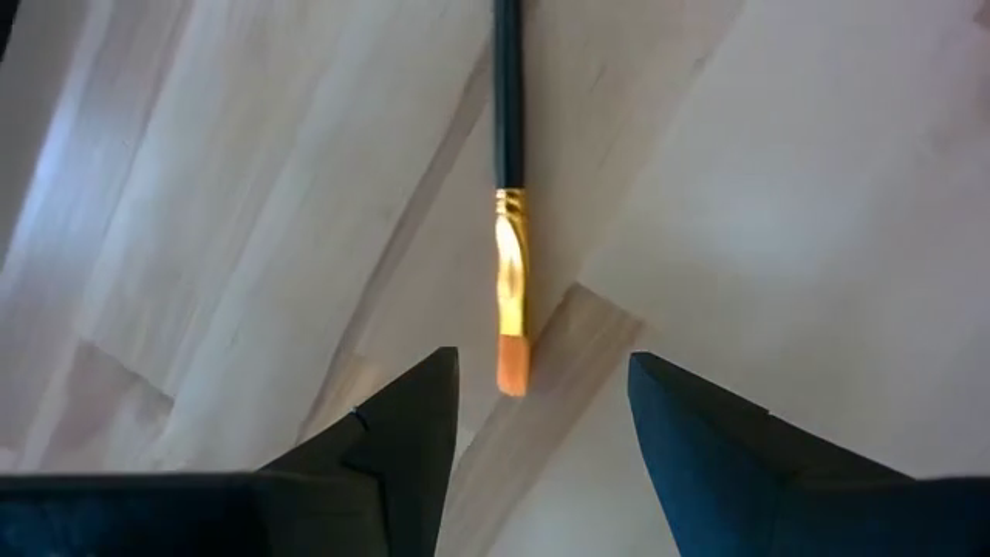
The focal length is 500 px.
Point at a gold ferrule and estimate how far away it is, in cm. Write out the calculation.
Position in the image: (511, 198)
Endpoints: (510, 189), (514, 334)
Span in pixels = sqrt((514 - 510)^2 + (334 - 189)^2) = 145 px
Physical span: about 3.8 cm
Depth = focal length * physical span / span in pixels = 500 * 3.8 / 145 = 13.1 cm
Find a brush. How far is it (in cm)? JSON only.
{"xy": [511, 99], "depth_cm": 12.7}
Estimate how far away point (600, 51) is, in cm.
12.4
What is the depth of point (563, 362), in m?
0.137
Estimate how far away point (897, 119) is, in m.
0.115
